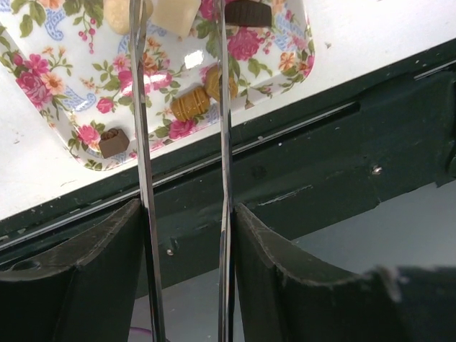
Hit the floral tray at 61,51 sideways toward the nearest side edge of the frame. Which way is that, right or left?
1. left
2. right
1
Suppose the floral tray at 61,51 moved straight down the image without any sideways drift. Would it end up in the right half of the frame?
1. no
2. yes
1
